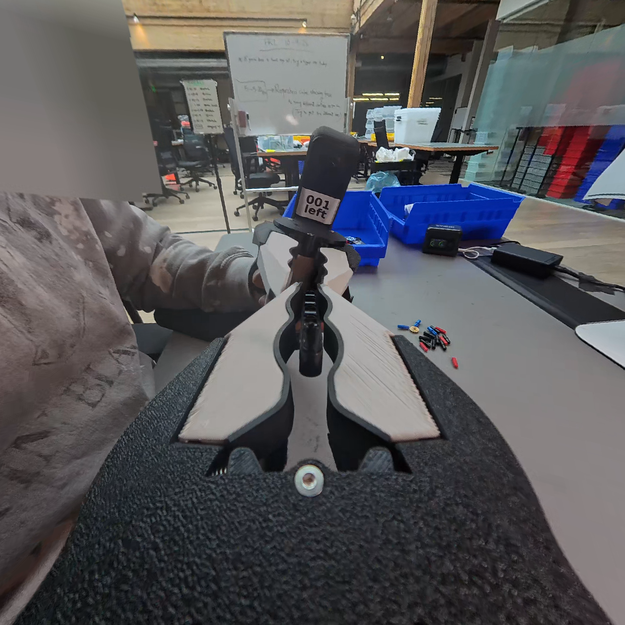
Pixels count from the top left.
**Which is closest to the camera between the spot at pixel x=47, y=498 and the spot at pixel x=149, y=404?
A. the spot at pixel x=149, y=404 B. the spot at pixel x=47, y=498**
A.

**The spot at pixel x=297, y=122 or the spot at pixel x=80, y=491, which one's closer?
A. the spot at pixel x=297, y=122 B. the spot at pixel x=80, y=491**
B.

**I need to know which is nearer the camera, the spot at pixel x=319, y=480 or the spot at pixel x=188, y=14.
A. the spot at pixel x=188, y=14 B. the spot at pixel x=319, y=480**
B.

**Estimate how far from the lens the spot at pixel x=208, y=449 is.
A. 0.061 meters B. 0.238 meters C. 0.121 meters D. 0.471 meters**
A.

